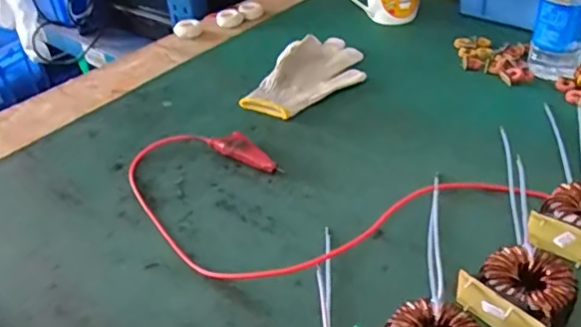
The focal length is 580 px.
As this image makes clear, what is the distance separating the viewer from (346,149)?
0.661 m

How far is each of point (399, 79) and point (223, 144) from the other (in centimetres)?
26.4

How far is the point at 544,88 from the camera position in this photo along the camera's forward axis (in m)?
0.716

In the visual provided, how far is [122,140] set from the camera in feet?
2.318

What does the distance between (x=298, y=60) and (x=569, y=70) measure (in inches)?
13.94

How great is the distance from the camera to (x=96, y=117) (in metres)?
0.760

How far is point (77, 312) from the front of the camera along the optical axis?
0.488m

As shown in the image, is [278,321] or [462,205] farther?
[462,205]

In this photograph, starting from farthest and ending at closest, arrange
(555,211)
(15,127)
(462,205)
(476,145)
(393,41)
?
(393,41), (15,127), (476,145), (462,205), (555,211)

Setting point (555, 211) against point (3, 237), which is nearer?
point (555, 211)

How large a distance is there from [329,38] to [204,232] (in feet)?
1.335

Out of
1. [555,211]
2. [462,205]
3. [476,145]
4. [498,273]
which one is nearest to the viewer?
[498,273]

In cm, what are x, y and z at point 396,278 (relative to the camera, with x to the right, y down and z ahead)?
(9.2, 10.0, 50.1)

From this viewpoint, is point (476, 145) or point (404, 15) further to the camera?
point (404, 15)

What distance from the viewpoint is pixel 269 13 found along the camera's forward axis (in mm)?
985

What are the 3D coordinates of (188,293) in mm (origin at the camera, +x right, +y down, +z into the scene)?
(-88, 112, 496)

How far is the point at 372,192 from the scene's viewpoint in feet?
1.951

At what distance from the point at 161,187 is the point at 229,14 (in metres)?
0.437

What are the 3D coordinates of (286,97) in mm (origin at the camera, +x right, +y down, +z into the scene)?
(-5, -86, 746)

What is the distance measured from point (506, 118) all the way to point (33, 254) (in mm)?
534

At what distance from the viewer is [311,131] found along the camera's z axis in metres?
0.692

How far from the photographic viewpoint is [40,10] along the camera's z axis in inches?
57.92

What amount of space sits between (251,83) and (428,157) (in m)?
0.268
